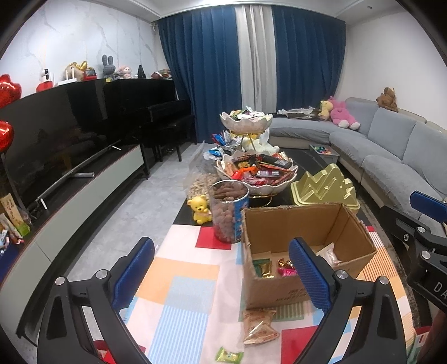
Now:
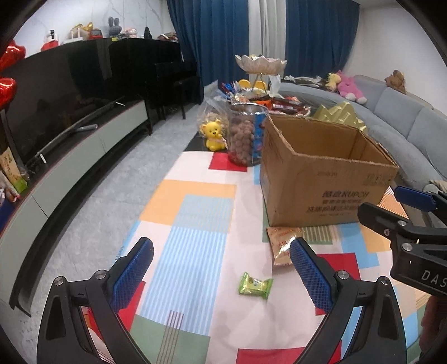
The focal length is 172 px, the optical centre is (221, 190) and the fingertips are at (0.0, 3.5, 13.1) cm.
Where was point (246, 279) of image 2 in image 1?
[222, 352]
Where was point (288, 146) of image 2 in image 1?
[252, 269]
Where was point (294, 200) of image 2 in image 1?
[262, 298]
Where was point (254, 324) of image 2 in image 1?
out of view
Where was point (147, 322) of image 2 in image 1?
out of view
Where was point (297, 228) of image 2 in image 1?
[271, 308]
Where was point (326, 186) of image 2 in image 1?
[291, 288]
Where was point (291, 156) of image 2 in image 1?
[252, 280]
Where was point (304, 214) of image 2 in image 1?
[275, 301]
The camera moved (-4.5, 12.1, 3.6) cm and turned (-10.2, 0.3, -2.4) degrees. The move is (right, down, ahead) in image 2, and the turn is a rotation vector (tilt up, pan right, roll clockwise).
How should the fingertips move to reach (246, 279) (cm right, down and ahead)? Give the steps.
Same point in image 1: (222, 352)
Lens distortion: too large to triangulate
Estimated depth ≈ 21.4 cm
Right of the camera ≈ 3.4 cm
Down from the camera ≈ 12.3 cm
From the fingertips = (right, down, depth) − fingertips = (3.4, 12.3, 21.4) − (0.0, 3.5, 13.1) = (3.4, 8.8, 8.3) cm
Would the fingertips close on that exact spot? no
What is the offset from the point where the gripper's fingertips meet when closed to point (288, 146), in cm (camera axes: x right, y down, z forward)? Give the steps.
Same point in image 1: (252, 269)
Lens distortion: too large to triangulate
Estimated depth ≈ 19.4 cm
Right of the camera ≈ 8.2 cm
Down from the camera ≈ -5.3 cm
From the fingertips = (right, down, depth) − fingertips = (8.2, -5.3, 19.4) − (0.0, 3.5, 13.1) = (8.2, -8.8, 6.3) cm
Would the fingertips close on that exact spot? no
